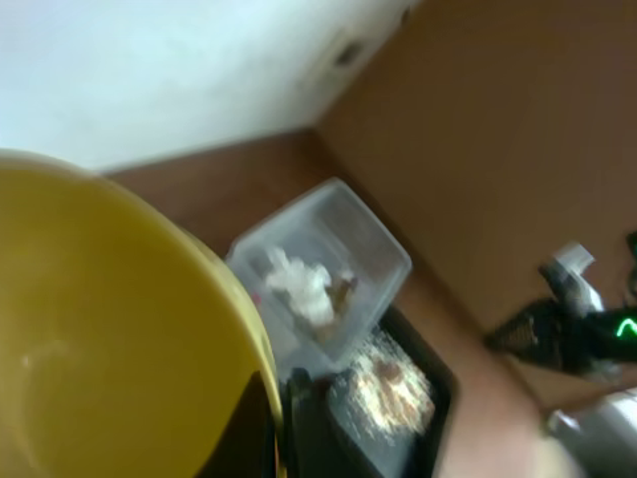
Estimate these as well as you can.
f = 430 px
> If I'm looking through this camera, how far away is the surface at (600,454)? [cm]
205.2
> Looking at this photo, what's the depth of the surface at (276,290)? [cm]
60.7
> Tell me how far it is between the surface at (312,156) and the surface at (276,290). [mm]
438
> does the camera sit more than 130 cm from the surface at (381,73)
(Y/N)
N
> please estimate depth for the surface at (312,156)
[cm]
96.0
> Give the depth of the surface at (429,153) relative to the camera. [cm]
92.9
